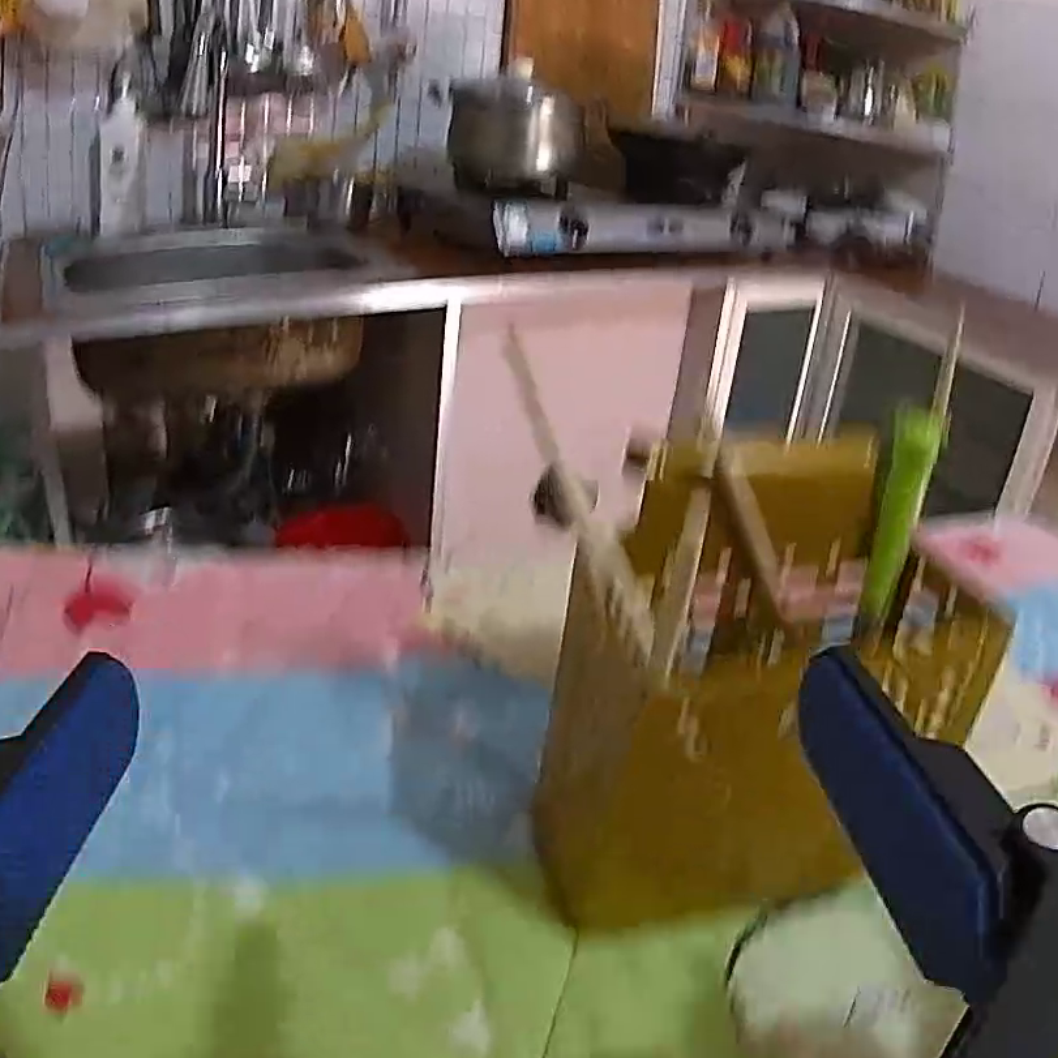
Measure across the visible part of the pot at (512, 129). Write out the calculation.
Real size ~ 22.8 cm
Opposite edges: (450, 120), (582, 131)
Size in pixels = sqrt((582 - 450)**2 + (131 - 120)**2) = 132 px
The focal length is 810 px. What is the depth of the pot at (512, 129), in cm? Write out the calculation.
Distance from the camera = focal length * real size / size in pixels = 810 * 22.8 / 132 = 139.9 cm
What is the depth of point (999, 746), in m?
0.329
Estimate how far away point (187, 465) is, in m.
1.499
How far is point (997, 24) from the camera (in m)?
1.522
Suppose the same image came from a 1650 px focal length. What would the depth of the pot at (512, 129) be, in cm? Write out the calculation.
Distance from the camera = focal length * real size / size in pixels = 1650 * 22.8 / 132 = 285.0 cm
